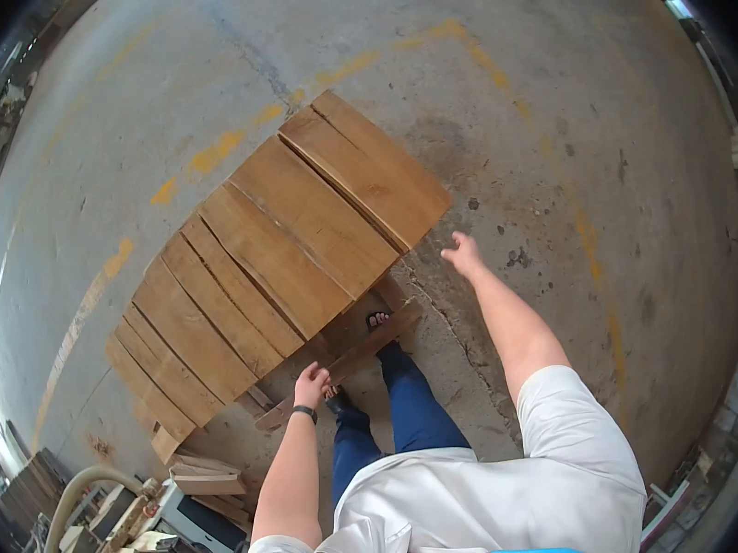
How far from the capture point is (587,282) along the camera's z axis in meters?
1.409

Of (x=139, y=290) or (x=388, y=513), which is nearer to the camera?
(x=388, y=513)

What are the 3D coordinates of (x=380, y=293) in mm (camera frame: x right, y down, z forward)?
(46, 68, 1171)

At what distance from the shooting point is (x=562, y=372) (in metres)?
0.274

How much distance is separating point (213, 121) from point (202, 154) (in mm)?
193

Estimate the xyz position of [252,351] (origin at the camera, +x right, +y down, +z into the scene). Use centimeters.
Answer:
(-34.8, 21.9, 77.3)

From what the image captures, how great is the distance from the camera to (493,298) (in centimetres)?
50.1

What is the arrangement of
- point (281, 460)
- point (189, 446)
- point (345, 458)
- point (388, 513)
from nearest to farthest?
point (388, 513) < point (281, 460) < point (345, 458) < point (189, 446)

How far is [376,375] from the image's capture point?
1243 mm

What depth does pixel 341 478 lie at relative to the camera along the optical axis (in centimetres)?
69.7

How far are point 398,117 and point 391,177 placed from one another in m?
0.690

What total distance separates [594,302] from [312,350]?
1755 mm

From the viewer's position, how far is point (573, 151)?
4.459ft

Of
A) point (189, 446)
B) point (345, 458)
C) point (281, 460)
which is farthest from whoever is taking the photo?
point (189, 446)

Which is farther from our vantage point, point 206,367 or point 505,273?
point 505,273

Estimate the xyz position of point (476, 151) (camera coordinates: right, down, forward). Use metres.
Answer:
(0.545, -0.639, 1.269)

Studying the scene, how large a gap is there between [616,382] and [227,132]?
129.03 inches

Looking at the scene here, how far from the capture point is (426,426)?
2.086ft

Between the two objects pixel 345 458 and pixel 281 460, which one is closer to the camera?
pixel 281 460

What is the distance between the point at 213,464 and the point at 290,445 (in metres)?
1.461

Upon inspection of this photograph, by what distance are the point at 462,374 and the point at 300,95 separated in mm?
1654

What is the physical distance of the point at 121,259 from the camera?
1.153 meters

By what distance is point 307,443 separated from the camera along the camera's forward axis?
45.5 cm
